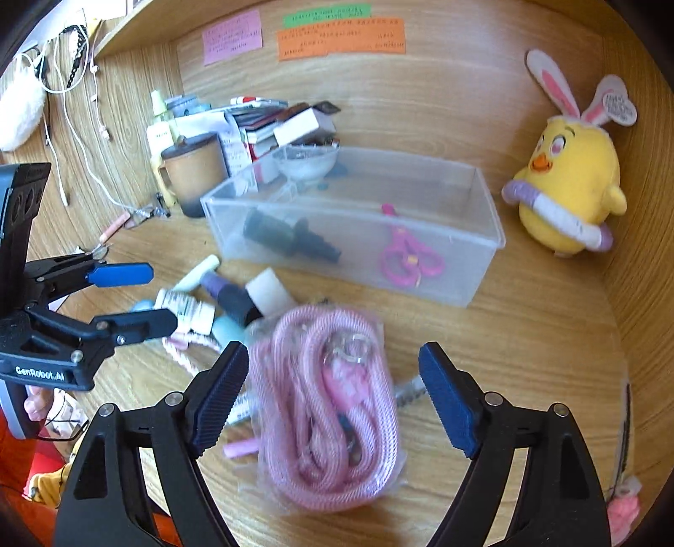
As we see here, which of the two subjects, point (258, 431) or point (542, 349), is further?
point (542, 349)

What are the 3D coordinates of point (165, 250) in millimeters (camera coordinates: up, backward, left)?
(39, -300, 225)

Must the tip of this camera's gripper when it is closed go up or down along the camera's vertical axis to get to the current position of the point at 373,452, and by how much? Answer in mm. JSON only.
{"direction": "down", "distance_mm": 48}

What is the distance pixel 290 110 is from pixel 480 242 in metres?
0.317

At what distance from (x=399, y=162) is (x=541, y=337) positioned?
0.794 feet

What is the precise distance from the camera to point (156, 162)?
33.4cm

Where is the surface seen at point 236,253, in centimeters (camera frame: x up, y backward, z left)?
(2.8, -26.1, 10.0)

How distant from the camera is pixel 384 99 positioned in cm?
32.0

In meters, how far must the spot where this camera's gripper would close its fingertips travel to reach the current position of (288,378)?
0.029

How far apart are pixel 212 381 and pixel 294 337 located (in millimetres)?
69

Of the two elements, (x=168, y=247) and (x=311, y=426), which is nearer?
(x=311, y=426)

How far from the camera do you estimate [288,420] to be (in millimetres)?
117

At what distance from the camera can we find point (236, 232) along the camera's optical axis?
236 mm

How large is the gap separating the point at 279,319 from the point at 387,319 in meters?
0.089

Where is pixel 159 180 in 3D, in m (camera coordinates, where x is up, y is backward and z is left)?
(0.171, -0.356, 0.297)

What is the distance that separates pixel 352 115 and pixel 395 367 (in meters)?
0.373

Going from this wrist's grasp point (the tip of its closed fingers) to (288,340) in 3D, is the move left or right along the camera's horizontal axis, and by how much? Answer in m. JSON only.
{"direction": "left", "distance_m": 0.025}

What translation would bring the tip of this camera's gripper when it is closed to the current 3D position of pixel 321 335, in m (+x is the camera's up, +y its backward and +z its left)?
(0.006, -0.012, 0.007)

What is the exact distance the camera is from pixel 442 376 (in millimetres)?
84

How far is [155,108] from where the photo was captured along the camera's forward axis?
0.879 ft

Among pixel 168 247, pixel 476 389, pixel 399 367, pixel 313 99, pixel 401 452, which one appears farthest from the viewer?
pixel 313 99

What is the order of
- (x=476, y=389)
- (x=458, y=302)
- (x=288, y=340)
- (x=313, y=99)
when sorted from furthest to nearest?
(x=313, y=99) → (x=458, y=302) → (x=288, y=340) → (x=476, y=389)

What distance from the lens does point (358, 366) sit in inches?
5.21

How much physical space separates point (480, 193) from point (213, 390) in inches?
10.37

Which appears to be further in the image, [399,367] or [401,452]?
[399,367]

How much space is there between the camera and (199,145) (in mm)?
279

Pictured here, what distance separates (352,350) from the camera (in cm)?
13.7
